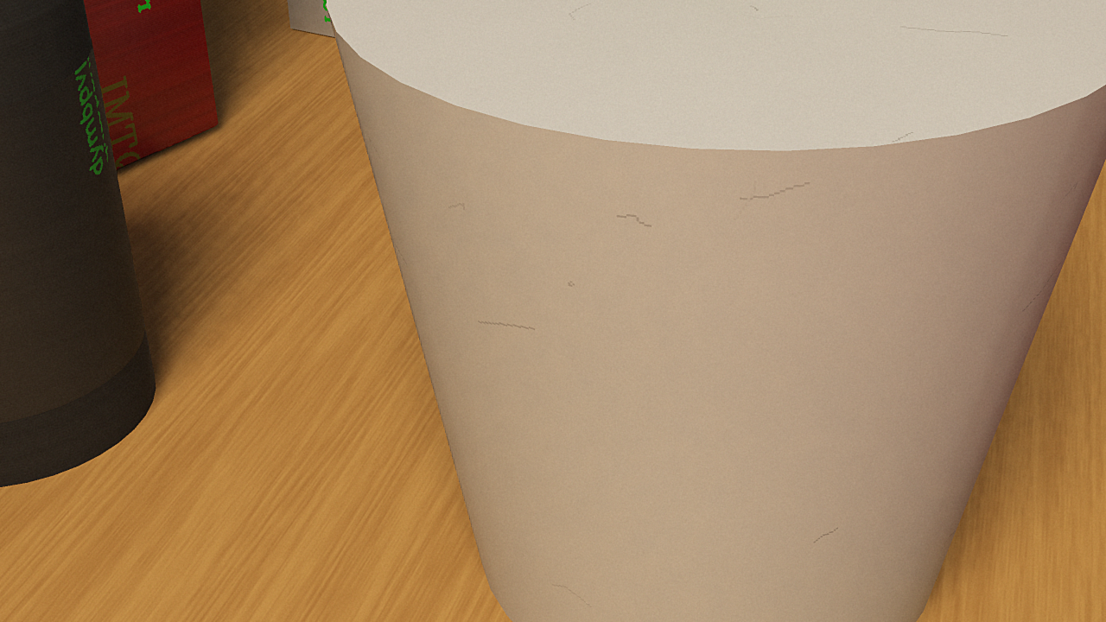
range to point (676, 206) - 18 centimetres.
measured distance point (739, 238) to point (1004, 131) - 3 centimetres.
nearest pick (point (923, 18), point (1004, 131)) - Point (1004, 131).
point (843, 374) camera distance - 19 centimetres.
